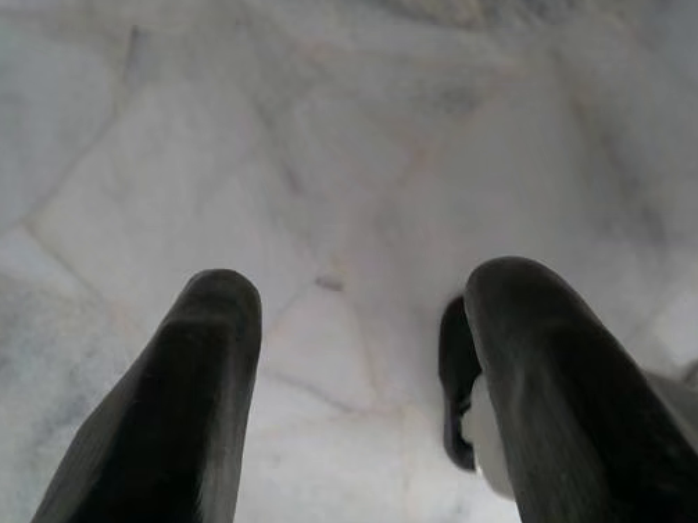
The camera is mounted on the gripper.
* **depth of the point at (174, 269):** 706 millimetres
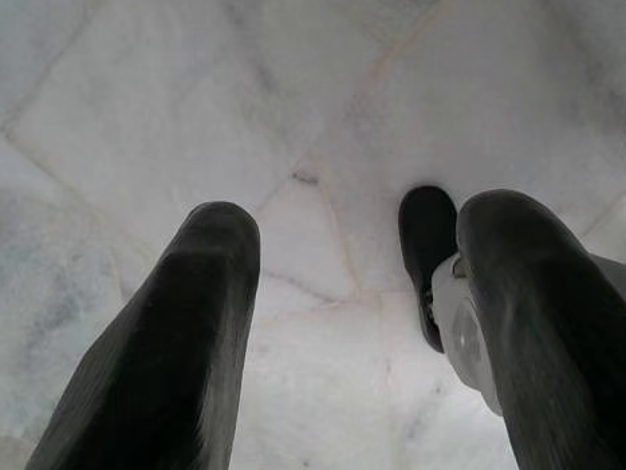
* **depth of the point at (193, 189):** 702 millimetres
